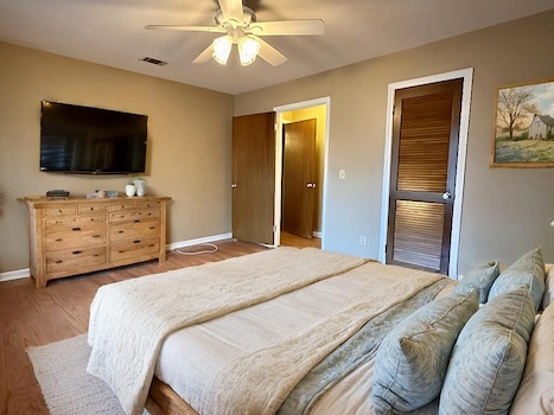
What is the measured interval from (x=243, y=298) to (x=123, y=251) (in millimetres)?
2595

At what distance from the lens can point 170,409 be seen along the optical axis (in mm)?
1216

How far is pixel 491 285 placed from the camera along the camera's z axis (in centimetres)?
163

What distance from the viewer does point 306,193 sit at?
5.78 metres

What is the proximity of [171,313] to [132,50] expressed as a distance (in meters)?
3.06

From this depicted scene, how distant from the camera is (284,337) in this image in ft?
4.23

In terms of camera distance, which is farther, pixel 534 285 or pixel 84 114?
pixel 84 114

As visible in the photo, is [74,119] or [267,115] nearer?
[74,119]

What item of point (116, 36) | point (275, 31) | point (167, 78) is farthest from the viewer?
point (167, 78)

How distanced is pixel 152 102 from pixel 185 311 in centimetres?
364

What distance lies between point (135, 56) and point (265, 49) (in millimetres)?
1762

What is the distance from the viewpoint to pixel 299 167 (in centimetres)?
590

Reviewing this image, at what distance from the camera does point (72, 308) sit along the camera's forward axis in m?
2.56

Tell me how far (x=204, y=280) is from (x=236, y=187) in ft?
11.4

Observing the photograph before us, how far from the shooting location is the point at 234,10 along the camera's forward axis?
6.82ft

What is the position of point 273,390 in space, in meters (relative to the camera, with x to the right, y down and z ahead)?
(-0.02, 0.57, 0.99)

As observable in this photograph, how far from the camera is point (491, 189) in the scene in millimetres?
3162

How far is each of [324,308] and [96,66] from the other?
3873mm

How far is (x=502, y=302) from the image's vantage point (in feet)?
3.65

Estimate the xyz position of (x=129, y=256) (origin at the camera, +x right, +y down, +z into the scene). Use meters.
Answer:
(-1.83, 0.61, 3.65)

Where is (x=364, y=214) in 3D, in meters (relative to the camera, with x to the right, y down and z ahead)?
(1.04, 0.08, 3.96)

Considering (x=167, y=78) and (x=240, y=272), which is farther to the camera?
(x=167, y=78)

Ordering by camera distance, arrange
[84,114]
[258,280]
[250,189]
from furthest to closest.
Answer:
[250,189]
[84,114]
[258,280]
